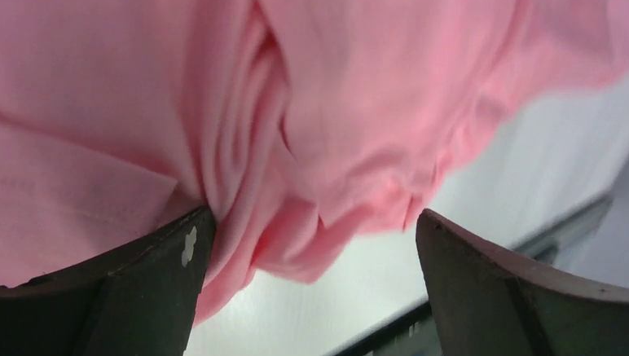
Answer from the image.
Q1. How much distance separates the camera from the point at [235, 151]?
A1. 0.140 m from the camera.

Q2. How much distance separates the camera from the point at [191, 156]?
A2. 0.133 m from the camera.

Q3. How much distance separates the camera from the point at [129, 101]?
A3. 0.113 m from the camera.

